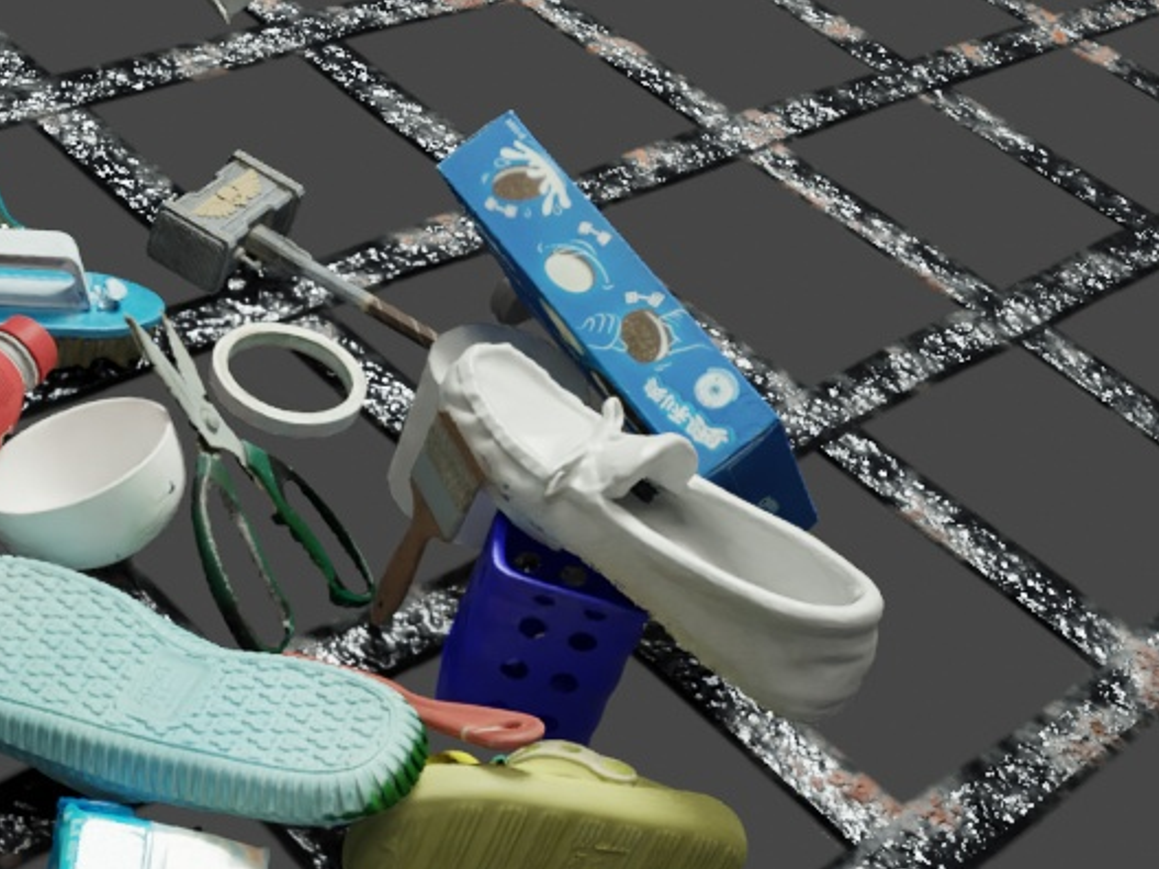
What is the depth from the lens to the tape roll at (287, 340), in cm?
118.6
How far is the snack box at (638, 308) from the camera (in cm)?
112.0
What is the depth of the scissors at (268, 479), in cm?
99.8
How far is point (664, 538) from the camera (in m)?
0.905
